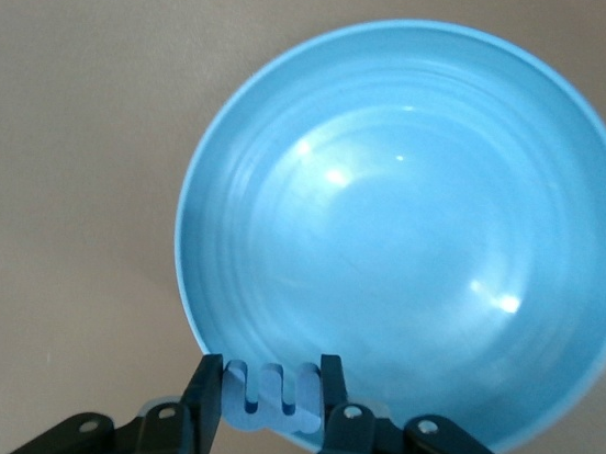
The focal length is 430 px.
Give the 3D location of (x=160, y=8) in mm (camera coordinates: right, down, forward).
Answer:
(-73, -113, 219)

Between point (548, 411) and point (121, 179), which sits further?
point (121, 179)

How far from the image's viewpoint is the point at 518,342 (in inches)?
7.73

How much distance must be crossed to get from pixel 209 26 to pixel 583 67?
7.10 inches

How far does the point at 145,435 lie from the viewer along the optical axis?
0.339ft

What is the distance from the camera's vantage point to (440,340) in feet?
0.672

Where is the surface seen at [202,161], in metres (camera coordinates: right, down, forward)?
(-0.046, -0.030, 0.196)

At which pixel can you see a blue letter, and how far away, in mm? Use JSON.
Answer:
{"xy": [271, 393], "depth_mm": 143}

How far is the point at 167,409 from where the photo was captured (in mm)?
116

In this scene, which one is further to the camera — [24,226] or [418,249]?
[24,226]

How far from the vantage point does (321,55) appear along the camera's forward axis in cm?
18.9

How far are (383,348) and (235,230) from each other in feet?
0.306

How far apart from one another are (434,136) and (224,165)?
10.0cm

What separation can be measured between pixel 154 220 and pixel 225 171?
2.09 inches

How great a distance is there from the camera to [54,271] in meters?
0.234

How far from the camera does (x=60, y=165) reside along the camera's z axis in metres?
0.230

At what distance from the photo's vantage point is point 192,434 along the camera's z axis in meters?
0.117
